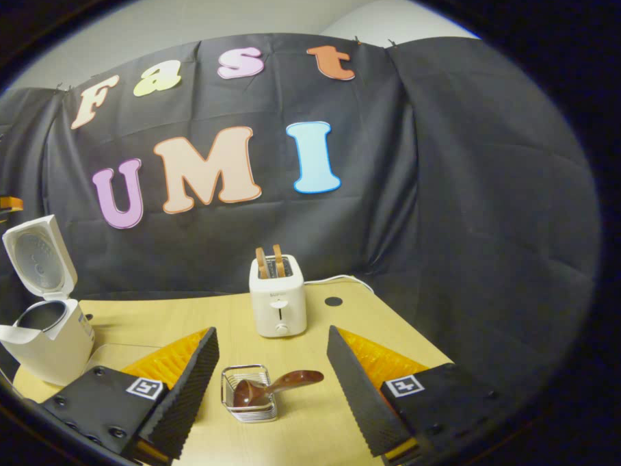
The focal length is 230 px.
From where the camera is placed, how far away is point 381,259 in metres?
0.825

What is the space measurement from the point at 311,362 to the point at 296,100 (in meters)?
0.913

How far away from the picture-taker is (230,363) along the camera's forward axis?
377 mm

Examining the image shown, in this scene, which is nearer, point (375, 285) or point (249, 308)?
point (249, 308)

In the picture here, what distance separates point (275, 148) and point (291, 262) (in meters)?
0.443

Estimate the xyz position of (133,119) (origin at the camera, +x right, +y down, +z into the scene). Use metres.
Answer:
(-0.684, -0.551, 0.558)

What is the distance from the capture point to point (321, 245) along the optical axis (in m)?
0.771

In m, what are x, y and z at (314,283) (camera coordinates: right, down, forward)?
(0.019, 0.203, 0.765)

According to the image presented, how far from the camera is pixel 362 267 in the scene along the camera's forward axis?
0.823m

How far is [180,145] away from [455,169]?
0.988 m

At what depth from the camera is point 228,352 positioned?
0.414 metres

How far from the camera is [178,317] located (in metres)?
0.529

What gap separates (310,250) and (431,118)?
0.764 meters

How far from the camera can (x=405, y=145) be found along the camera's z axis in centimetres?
75.3

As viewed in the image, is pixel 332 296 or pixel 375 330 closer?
pixel 375 330

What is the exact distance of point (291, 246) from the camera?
0.761 m

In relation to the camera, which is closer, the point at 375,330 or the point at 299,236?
the point at 375,330

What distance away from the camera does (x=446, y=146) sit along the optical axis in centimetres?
64.2

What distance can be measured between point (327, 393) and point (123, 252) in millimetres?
896

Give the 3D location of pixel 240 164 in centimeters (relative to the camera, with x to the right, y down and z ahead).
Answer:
(-23.2, -27.0, 69.5)

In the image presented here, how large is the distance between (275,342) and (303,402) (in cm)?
20.4
